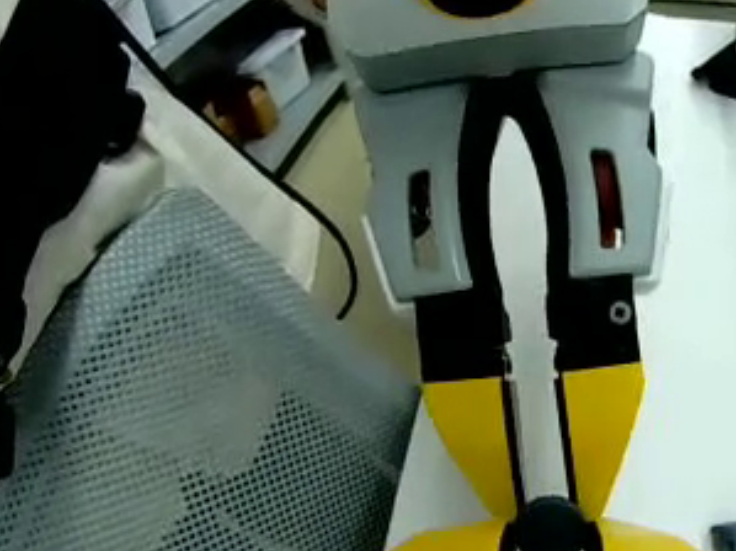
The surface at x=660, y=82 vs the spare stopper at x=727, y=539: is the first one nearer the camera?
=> No.
